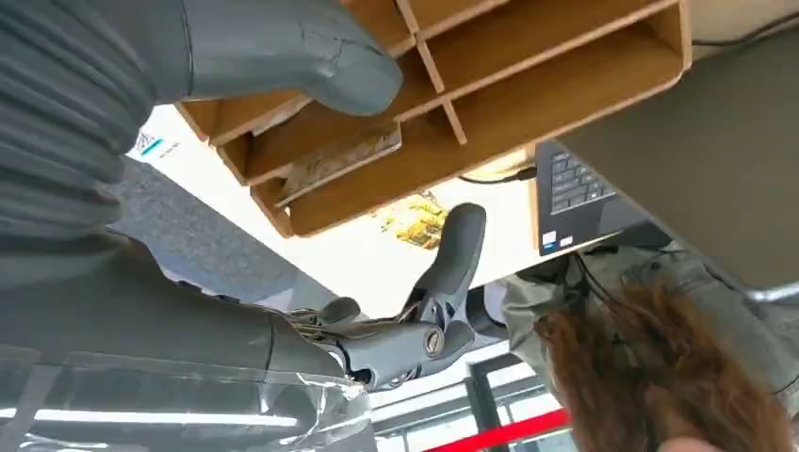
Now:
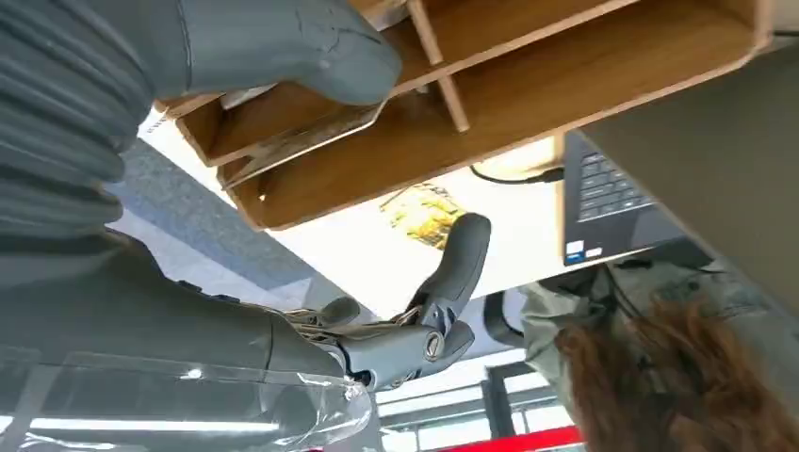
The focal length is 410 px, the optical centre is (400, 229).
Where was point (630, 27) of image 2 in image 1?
[589, 54]
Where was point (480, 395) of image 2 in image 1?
[464, 393]
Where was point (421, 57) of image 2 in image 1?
[428, 87]
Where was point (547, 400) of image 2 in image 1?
[529, 391]
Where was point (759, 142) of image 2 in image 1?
[696, 138]
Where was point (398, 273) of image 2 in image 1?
[388, 275]
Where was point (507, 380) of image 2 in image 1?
[490, 375]
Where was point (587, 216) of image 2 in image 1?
[559, 208]
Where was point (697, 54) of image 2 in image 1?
[642, 75]
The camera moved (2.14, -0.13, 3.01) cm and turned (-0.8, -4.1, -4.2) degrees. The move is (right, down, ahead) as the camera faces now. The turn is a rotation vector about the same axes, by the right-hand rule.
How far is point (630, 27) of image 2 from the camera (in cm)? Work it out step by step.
In image 1: (589, 54)
Lens distortion: small
Corrected for the turn = (589, 54) rotated by (0.8, 4.1, 4.2) degrees = (640, 56)
Disparity in y = 56 - 27 = 29 px
Pixels from centre = 56 - 229 = -173 px
Depth = (focal length × move down - pixels from centre × move ahead) / disparity = (410 × (-0.13) - (-173) × 3.01) / 29 = (-53.3 - (-520.73)) / 29 = 467.43 / 29 = 16.1 cm
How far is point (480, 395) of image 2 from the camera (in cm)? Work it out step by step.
In image 1: (464, 393)
Lens distortion: small
Corrected for the turn = (464, 393) rotated by (0.8, 4.1, 4.2) degrees = (482, 394)
Disparity in x = 482 - 480 = 2 px, too small to triangulate
Depth ≈ 362.1 cm
